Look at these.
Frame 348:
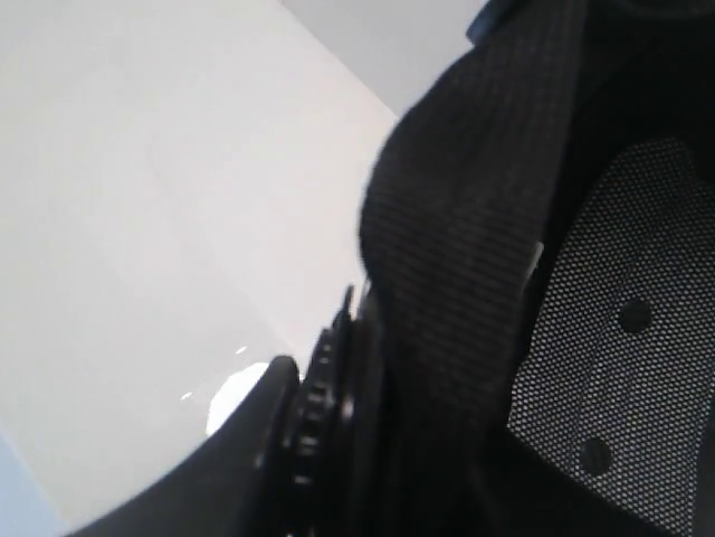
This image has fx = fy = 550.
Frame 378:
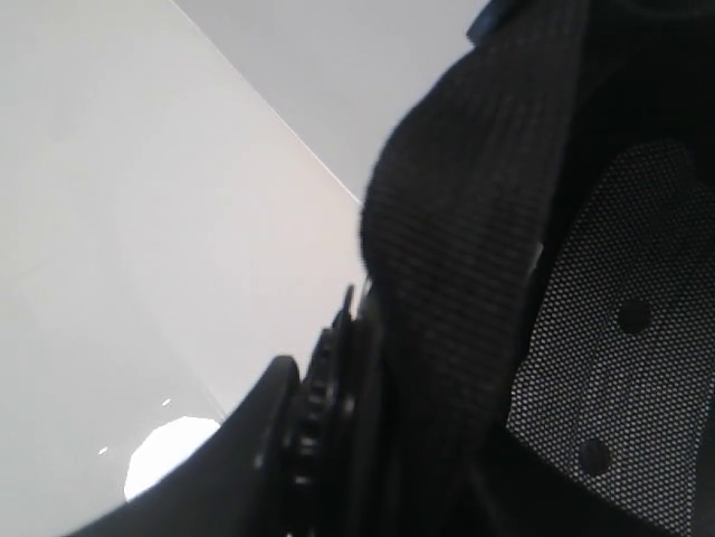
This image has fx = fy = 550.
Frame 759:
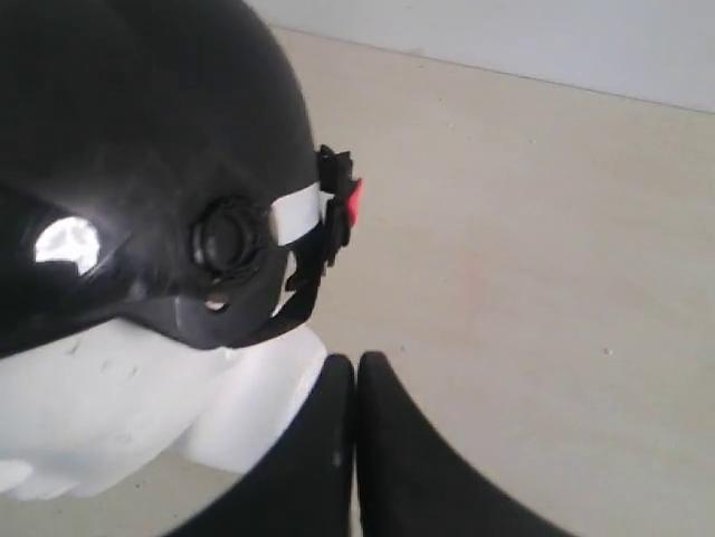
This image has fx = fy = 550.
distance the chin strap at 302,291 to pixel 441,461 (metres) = 0.18
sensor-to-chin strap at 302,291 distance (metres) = 0.25
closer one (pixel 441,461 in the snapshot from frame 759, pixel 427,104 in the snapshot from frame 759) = pixel 441,461 in the snapshot from frame 759
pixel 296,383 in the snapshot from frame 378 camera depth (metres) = 0.10
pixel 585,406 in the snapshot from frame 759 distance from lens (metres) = 0.48
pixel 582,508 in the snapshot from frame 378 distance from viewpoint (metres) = 0.06
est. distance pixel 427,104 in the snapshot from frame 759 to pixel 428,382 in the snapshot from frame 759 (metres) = 0.33
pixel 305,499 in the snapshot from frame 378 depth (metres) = 0.09
